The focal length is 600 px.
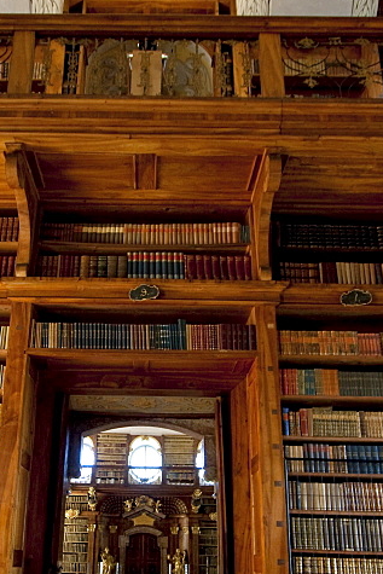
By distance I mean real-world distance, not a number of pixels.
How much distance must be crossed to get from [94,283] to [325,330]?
1392mm

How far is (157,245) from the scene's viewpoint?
384cm

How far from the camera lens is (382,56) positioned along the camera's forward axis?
463 centimetres

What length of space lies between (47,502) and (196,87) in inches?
140

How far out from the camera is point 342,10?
17.8 ft

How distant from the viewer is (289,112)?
3487mm

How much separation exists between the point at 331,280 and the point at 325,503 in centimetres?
132

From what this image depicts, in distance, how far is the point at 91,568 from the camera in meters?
12.5

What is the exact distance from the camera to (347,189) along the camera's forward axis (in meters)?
3.94

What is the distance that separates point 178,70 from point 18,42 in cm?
183

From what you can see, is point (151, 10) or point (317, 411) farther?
point (151, 10)

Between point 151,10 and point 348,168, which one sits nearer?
point 348,168

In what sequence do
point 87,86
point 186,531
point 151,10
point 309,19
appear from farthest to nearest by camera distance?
point 186,531, point 151,10, point 87,86, point 309,19

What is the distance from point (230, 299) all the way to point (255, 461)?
94 cm

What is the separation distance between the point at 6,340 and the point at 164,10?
13.9 feet

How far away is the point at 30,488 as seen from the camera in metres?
3.39

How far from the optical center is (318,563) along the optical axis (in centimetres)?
298

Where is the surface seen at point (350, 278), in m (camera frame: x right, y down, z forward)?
(0.95, -0.03, 3.70)

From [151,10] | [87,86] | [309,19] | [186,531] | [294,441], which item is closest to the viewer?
[294,441]

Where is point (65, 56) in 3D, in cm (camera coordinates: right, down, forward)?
(-89, -158, 439)

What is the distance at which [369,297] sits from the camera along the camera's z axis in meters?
3.59

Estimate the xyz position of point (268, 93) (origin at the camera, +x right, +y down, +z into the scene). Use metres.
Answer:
(0.42, -1.07, 3.63)
